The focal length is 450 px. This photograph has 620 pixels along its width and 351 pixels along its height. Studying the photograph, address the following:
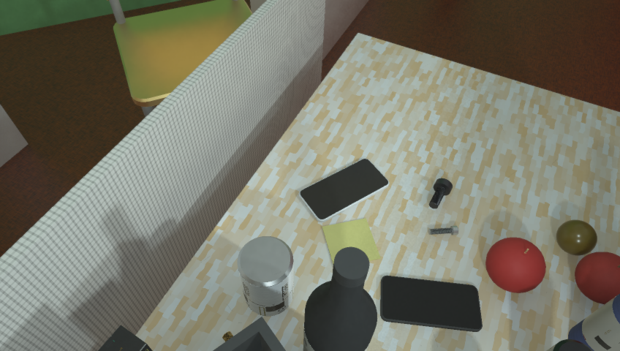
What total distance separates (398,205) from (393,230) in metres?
0.05

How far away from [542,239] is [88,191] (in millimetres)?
697

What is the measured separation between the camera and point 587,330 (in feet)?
1.96

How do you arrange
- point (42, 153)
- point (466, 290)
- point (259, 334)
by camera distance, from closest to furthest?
point (259, 334) < point (466, 290) < point (42, 153)

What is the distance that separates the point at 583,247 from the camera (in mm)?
688

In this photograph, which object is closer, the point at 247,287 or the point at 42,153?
the point at 247,287

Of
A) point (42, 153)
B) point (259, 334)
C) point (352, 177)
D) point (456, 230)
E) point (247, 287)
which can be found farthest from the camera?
point (42, 153)

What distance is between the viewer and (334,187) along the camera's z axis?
788 mm

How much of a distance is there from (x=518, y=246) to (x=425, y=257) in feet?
0.46

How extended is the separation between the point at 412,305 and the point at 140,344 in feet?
1.25

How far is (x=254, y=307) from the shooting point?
2.081 ft

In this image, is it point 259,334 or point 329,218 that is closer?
point 259,334

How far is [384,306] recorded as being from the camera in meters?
0.66

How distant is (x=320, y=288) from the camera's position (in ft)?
1.50

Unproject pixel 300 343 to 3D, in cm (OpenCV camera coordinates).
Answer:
(-1.3, 23.6, 62.9)

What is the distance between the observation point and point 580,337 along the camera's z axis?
0.61 m

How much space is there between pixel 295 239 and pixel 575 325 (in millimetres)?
428

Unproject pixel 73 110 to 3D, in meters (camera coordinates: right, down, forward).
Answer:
(-0.970, -0.268, 1.832)

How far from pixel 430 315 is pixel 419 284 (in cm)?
4.9

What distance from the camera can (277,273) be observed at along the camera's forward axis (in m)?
0.57

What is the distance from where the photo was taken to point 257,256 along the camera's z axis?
58.9 cm

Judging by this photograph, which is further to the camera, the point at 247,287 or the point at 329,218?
the point at 329,218

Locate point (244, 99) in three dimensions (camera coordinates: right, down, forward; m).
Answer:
(-0.129, -0.151, 0.882)
